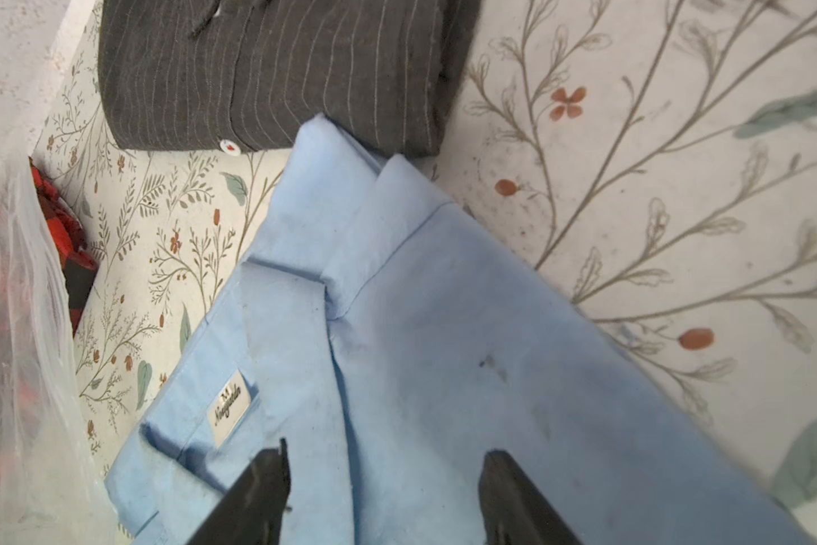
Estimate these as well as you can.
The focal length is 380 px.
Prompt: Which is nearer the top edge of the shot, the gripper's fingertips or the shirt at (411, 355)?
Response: the shirt at (411, 355)

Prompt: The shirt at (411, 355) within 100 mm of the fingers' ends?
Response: yes

